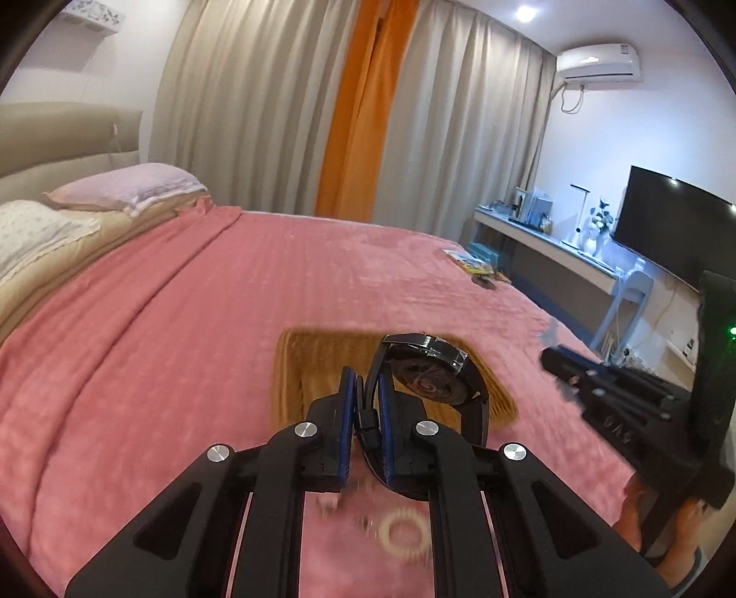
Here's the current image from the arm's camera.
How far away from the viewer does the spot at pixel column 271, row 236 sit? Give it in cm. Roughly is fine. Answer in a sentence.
The spot at pixel column 271, row 236 is at a depth of 97 cm.
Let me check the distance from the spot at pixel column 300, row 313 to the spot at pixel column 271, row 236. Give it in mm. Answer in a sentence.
The vector from the spot at pixel column 300, row 313 to the spot at pixel column 271, row 236 has a length of 559 mm.
